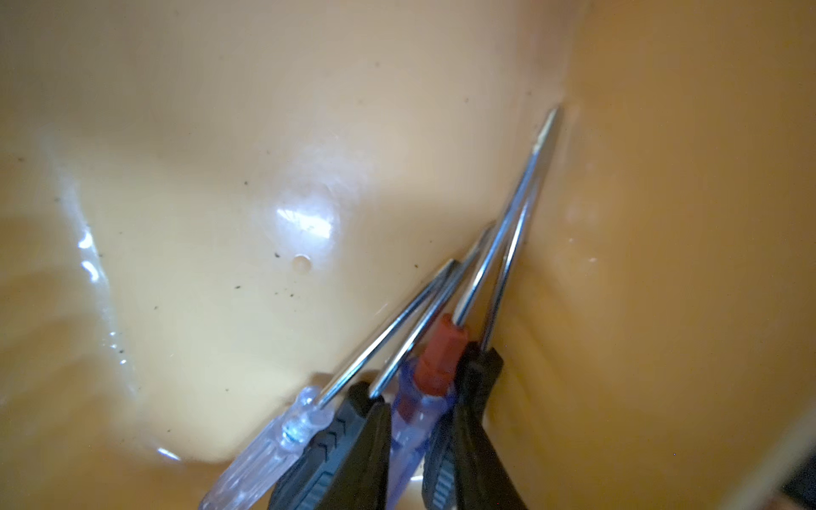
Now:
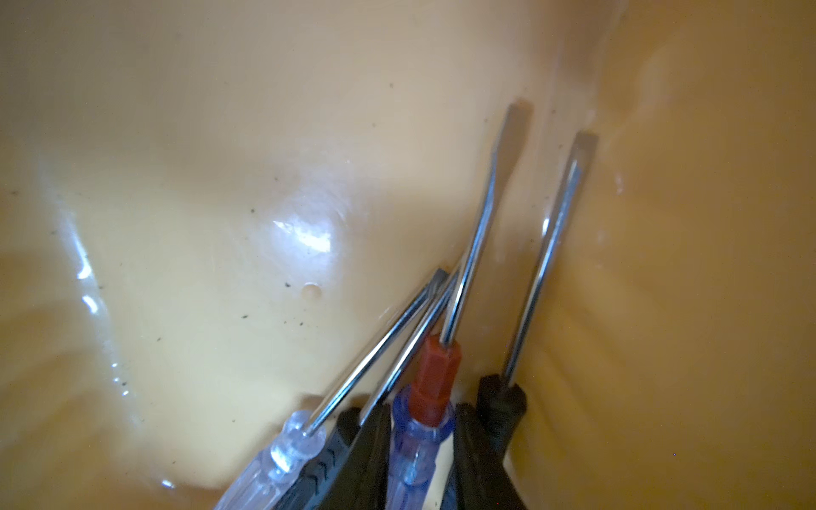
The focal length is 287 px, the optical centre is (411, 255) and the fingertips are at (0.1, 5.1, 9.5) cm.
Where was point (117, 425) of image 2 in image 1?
[114, 392]
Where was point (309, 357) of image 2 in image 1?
[300, 329]
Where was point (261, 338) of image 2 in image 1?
[253, 309]
